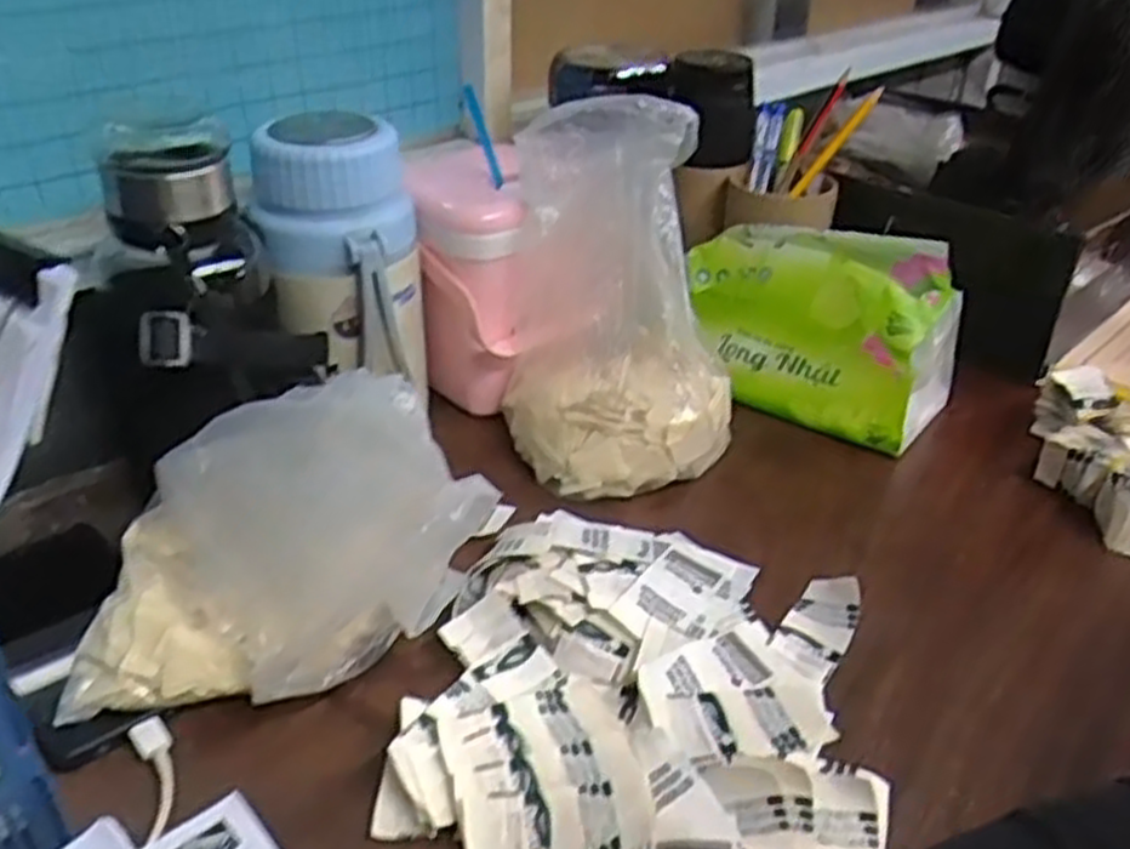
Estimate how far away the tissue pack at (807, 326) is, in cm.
68.2
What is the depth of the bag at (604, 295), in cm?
58.8
